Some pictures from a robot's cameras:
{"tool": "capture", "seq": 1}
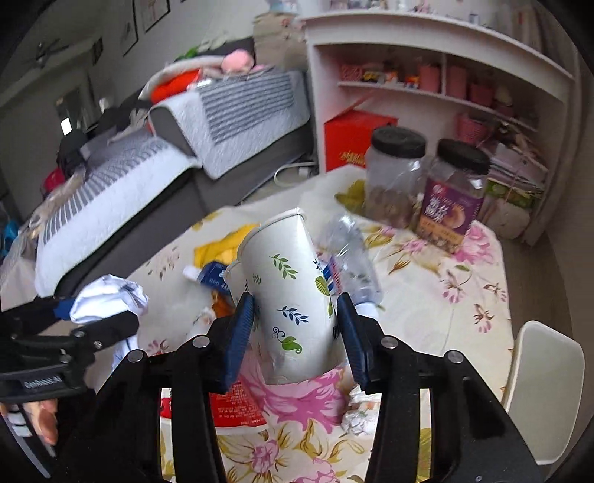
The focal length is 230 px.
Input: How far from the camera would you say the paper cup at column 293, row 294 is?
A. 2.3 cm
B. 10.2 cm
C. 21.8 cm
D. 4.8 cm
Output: B
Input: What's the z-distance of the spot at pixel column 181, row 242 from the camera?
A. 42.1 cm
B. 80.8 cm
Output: A
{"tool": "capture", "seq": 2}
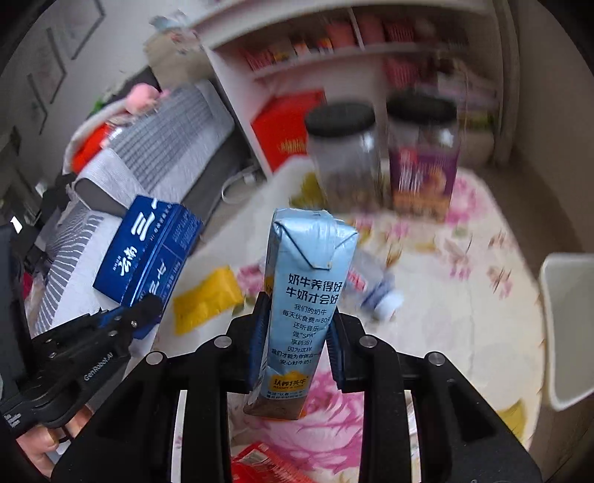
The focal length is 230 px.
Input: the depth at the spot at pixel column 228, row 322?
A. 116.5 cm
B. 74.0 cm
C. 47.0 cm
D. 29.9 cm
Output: D
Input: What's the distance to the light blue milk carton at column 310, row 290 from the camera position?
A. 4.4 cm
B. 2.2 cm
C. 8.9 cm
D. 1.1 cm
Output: C
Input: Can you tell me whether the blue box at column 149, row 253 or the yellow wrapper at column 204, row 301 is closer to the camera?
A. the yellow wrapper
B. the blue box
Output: B
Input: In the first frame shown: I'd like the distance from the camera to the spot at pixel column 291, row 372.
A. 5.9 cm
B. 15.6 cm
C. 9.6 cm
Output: C
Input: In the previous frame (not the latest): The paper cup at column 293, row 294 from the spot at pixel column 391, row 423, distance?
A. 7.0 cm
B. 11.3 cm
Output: A
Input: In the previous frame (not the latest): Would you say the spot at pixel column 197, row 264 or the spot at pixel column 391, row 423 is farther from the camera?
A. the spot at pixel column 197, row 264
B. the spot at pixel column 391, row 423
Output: A
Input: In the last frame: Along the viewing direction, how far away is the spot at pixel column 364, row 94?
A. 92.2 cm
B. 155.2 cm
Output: A
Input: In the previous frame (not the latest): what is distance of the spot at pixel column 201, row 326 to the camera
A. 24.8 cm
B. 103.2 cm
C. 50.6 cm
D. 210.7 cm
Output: A
